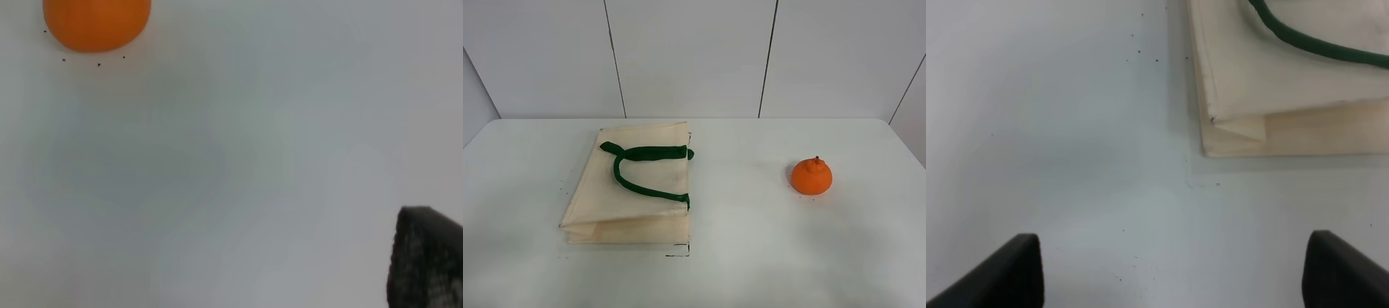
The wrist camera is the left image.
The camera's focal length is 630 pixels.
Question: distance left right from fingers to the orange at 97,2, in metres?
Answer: That's 0.024 metres to the left.

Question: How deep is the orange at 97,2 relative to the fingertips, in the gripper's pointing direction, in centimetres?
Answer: I'd say 35.6 centimetres.

